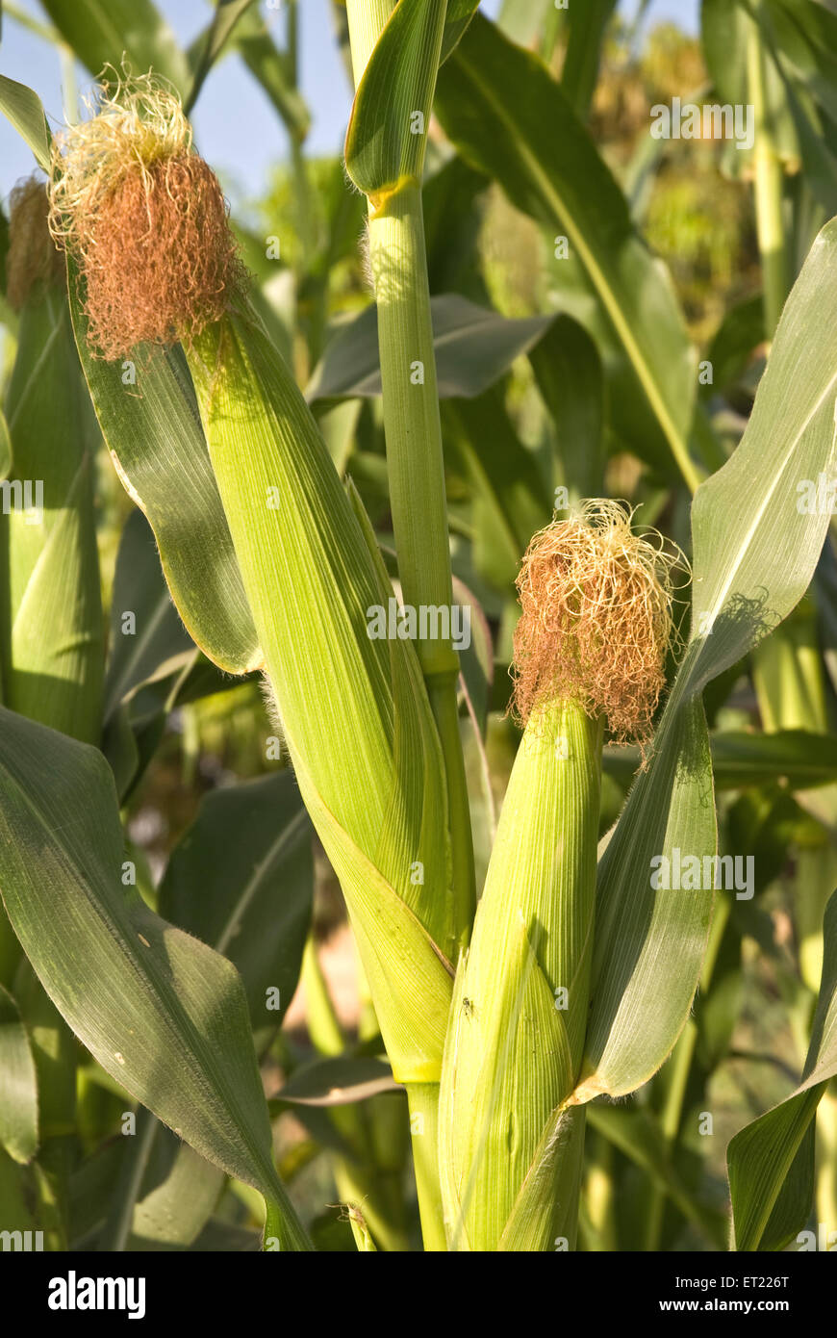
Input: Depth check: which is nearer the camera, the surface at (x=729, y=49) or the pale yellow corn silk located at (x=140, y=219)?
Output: The pale yellow corn silk located at (x=140, y=219) is the nearer one.
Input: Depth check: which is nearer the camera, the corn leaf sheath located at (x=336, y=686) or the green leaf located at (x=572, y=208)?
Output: The corn leaf sheath is the nearer one.
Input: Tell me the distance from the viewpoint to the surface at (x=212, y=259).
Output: That's 457 mm.
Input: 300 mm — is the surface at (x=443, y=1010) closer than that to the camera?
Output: No.
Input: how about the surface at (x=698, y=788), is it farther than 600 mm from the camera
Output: No.
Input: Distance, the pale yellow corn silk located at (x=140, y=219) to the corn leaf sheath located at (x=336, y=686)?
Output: 146 mm or so.
